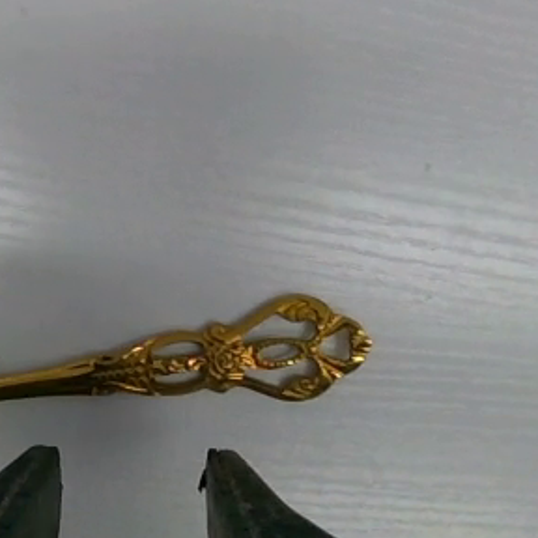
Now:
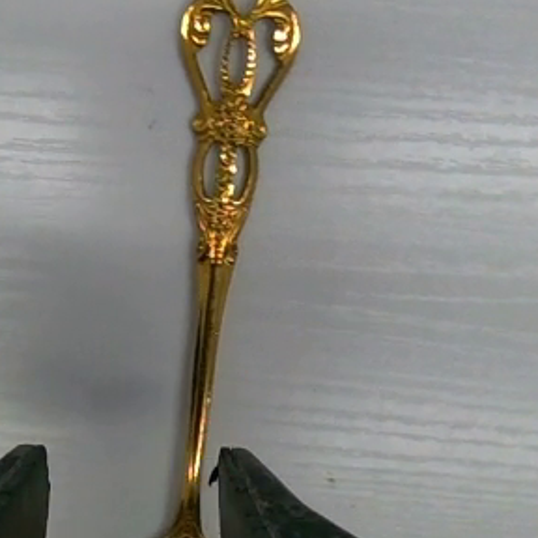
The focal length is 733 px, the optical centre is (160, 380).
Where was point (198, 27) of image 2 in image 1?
hidden
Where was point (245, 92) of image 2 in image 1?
out of view
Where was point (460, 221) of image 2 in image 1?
out of view
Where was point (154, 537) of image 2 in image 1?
out of view
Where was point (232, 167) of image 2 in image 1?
out of view
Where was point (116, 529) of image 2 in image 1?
out of view
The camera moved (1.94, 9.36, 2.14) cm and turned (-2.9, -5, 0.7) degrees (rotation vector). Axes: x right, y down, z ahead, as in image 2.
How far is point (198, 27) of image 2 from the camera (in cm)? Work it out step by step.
Match in image 1: hidden, so can't triangulate
Estimated depth ~ 15.6 cm
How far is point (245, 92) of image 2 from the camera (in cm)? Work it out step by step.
Match in image 1: out of view, so can't triangulate
Estimated depth ~ 16.0 cm
